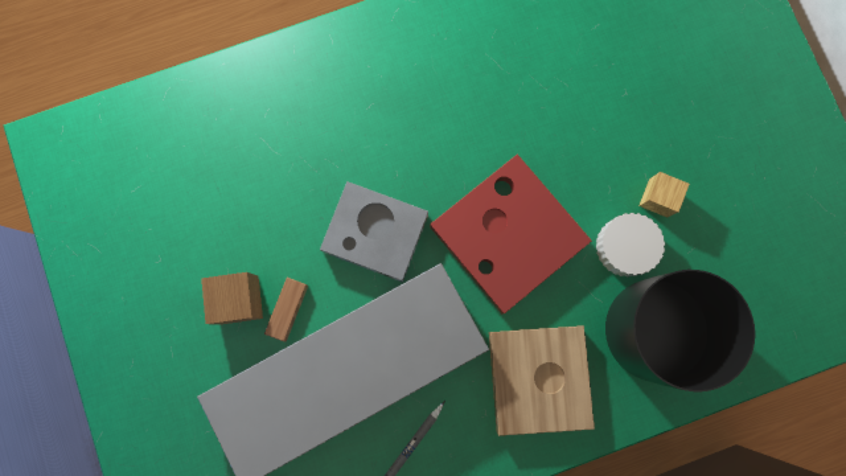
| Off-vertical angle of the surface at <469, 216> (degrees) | 90 |
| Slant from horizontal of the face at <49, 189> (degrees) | 0 |
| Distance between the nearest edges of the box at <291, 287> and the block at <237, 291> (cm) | 1.0 |
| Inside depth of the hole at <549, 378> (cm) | 0.7 |
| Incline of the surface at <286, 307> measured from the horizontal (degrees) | 0 |
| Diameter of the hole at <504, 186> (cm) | 1.9 |
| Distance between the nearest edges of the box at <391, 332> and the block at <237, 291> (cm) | 3.9 |
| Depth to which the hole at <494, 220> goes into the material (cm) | 0.6 |
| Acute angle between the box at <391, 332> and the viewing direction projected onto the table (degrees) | 62 |
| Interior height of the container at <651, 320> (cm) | 8.8 |
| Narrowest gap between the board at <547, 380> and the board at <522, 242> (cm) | 1.6 |
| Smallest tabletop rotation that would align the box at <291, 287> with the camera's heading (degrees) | 21 |
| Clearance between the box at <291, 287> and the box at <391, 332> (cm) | 0.9 |
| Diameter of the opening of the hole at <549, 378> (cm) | 2.9 |
